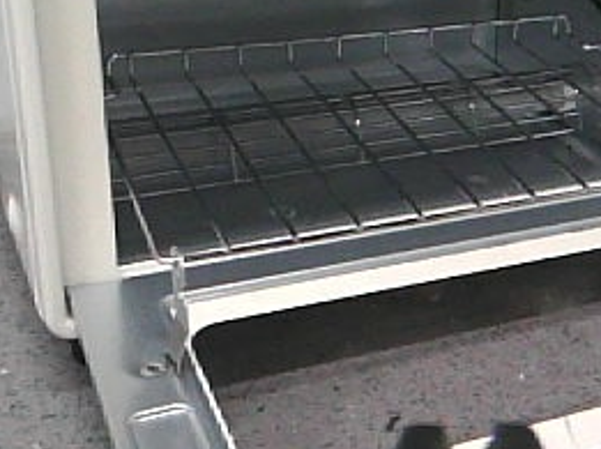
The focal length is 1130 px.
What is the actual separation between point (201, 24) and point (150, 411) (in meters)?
0.30

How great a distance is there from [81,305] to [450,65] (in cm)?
31.0

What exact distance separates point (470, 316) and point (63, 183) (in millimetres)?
177

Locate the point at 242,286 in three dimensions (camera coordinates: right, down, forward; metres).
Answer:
(-0.021, 0.023, 0.424)

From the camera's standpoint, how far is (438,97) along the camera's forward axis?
61.7cm

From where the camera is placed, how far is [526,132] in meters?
0.57

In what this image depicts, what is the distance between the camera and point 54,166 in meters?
0.39

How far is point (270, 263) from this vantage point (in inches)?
16.89

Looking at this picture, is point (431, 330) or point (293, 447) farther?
point (431, 330)

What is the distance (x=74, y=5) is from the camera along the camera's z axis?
369 millimetres

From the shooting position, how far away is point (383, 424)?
412 millimetres

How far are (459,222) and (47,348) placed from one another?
0.549ft

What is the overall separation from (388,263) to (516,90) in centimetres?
22.0

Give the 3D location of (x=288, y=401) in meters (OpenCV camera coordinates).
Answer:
(-0.004, 0.065, 0.427)

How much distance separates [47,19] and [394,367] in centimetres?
18.2

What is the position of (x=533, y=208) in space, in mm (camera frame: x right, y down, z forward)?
(96, -6, 463)

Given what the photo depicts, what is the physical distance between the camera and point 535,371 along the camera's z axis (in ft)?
1.44

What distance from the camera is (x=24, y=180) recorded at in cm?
39.7

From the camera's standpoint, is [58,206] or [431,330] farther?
[431,330]

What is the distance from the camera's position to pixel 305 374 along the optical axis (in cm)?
44.2
